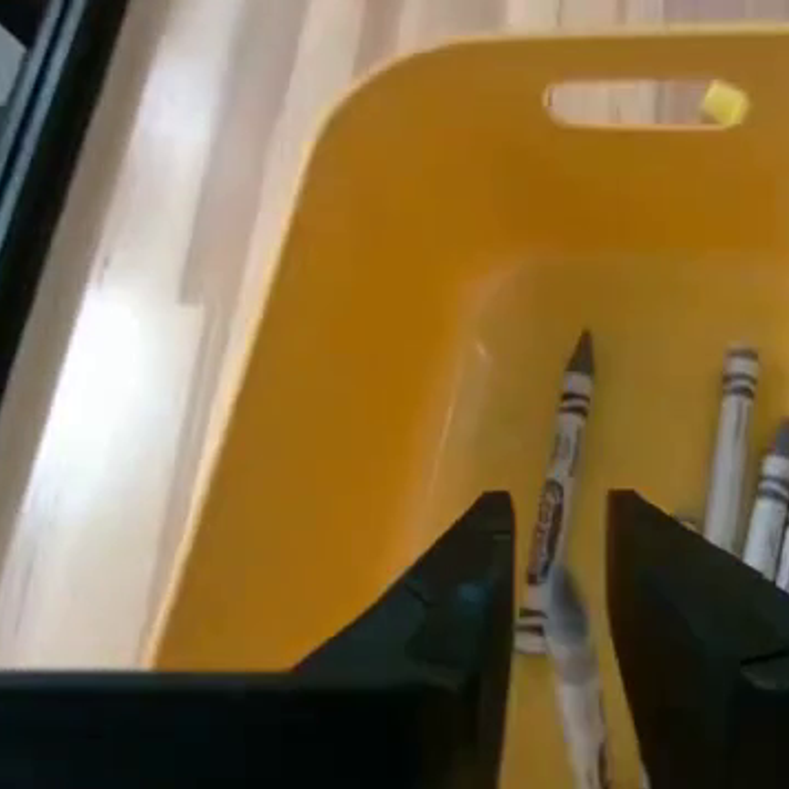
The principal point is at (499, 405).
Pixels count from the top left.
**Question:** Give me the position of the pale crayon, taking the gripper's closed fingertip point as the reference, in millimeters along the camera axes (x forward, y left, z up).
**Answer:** (93, -8, 5)

